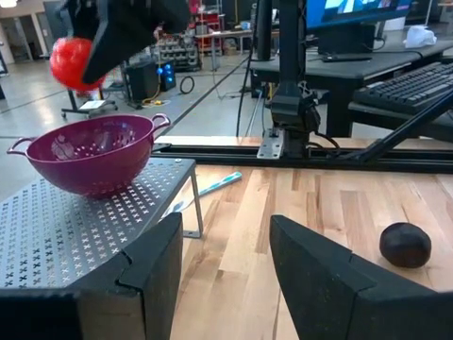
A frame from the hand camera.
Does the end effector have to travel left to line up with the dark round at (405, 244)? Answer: no
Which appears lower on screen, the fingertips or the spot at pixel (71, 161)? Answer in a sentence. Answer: The fingertips are lower in the image.
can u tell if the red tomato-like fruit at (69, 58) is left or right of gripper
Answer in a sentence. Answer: I'm going with left.
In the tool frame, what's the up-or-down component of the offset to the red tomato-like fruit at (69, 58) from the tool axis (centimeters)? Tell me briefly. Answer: Just 5.9cm up.
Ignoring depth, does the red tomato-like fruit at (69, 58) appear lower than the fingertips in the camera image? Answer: No.
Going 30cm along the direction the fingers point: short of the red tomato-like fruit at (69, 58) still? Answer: no
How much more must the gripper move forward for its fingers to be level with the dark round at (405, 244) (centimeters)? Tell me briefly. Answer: About 23.0cm, forward only.
